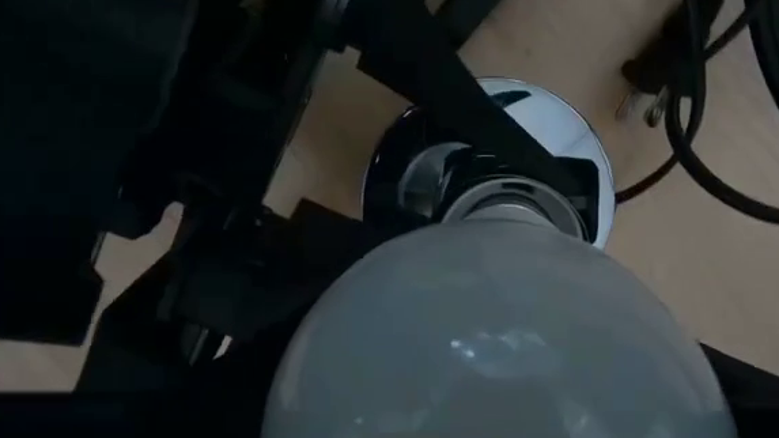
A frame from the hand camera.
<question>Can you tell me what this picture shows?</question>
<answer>A large whitish globe bulb sits in front of a round, shiny silver base, with black gripper parts around it and a dark cable with a plug on a light tan surface.</answer>
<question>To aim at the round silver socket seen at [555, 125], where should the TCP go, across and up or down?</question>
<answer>Right 4.1 centimetres; up 3.1 centimetres.</answer>
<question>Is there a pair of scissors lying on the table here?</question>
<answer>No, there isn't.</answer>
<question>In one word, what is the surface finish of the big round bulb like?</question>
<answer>Glossy</answer>
